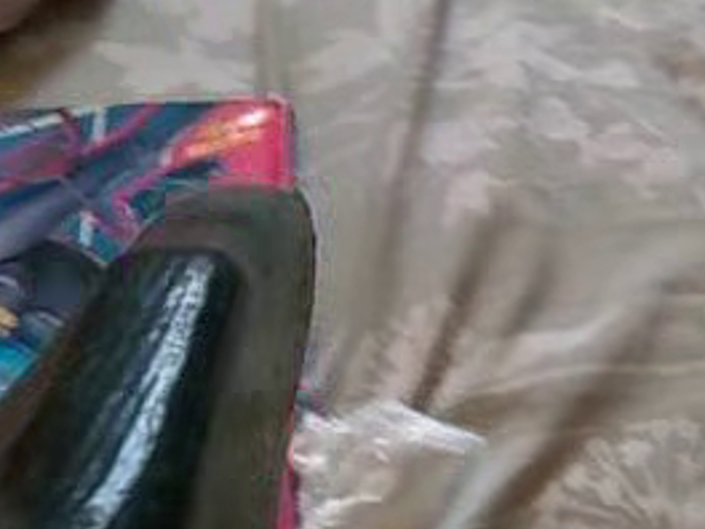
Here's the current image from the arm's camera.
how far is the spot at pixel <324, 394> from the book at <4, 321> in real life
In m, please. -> Approx. 0.106 meters
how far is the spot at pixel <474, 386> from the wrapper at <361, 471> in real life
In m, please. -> Approx. 0.056 meters
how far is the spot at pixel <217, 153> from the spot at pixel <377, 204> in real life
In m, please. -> Approx. 0.064 meters
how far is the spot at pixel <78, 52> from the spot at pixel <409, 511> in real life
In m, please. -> Approx. 0.268 meters
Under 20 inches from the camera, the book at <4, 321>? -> Yes
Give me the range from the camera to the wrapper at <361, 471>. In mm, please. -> Approx. 306 millimeters
